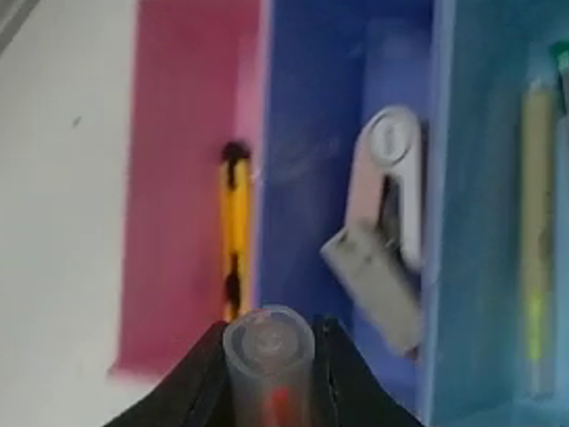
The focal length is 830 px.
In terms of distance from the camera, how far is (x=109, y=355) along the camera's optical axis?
46.0cm

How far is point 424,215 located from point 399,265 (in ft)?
0.075

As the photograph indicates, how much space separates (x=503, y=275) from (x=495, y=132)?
54mm

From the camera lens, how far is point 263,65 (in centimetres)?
31.2

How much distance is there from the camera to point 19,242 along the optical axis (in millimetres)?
517

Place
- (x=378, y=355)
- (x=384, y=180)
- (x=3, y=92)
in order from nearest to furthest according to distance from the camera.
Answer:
(x=384, y=180), (x=378, y=355), (x=3, y=92)

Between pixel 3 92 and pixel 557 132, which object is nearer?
pixel 557 132

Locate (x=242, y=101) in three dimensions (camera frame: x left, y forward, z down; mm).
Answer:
(20, 406, -55)

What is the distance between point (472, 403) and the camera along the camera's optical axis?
28.7 centimetres

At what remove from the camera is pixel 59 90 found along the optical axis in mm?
504

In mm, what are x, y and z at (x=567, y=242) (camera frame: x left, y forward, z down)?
(-106, 306, 11)

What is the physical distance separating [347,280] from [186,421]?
233 mm

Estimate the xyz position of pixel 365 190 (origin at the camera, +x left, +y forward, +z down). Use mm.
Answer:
(-33, 334, -9)

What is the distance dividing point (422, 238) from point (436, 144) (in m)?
0.057

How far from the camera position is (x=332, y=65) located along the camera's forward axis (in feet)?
1.126

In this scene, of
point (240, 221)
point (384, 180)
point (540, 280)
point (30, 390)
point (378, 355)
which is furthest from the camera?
point (30, 390)

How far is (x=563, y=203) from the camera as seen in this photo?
0.308 m

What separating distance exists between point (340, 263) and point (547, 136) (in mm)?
93

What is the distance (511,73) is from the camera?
0.306 meters

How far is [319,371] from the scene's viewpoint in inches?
4.52

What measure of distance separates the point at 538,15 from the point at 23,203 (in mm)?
336

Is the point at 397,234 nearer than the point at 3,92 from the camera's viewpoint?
Yes

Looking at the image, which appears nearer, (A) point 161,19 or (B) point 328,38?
(B) point 328,38
